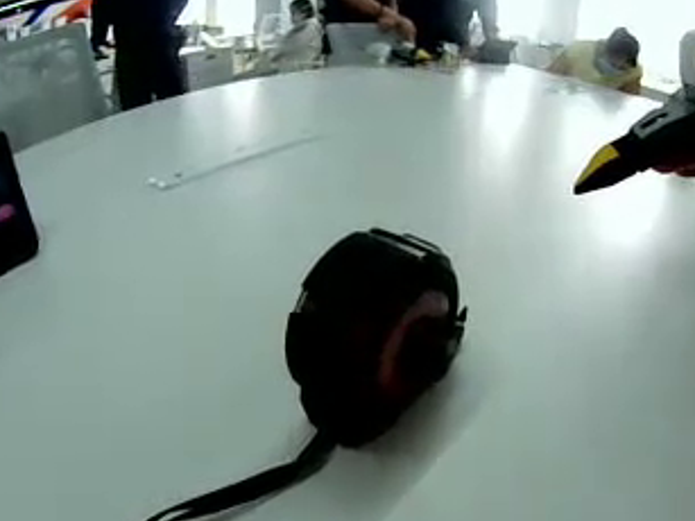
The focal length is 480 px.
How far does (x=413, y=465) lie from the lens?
0.661 feet

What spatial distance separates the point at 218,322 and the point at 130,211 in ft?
0.818

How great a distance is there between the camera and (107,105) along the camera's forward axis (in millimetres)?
1074

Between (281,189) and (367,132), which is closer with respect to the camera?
(281,189)

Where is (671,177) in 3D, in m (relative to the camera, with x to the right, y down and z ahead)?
(0.493, -0.155, 0.622)

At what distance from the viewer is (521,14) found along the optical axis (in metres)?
4.813

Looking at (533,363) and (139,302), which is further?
(139,302)

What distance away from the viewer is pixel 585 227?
0.432 metres

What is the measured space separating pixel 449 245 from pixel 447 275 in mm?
182

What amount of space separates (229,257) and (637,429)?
0.313 m

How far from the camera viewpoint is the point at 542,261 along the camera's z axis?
0.366 m

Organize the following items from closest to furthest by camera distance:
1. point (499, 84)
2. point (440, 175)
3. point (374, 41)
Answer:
point (440, 175) < point (499, 84) < point (374, 41)

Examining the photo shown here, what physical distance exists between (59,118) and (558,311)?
3.781 ft

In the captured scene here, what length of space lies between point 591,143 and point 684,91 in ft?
1.646

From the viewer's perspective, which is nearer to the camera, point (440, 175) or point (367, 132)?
point (440, 175)

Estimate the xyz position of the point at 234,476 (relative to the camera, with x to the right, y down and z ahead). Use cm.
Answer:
(-5.5, 9.5, 19.9)

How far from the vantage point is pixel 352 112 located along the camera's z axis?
84.0 cm

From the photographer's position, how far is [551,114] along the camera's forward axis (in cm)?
94.6

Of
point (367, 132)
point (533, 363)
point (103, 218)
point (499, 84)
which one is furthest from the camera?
point (499, 84)

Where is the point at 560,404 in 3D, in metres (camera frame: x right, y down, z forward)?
(0.114, 0.075, 0.230)

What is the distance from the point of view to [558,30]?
15.303 feet

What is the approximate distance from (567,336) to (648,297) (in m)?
0.105

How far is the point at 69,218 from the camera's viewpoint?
0.483 metres
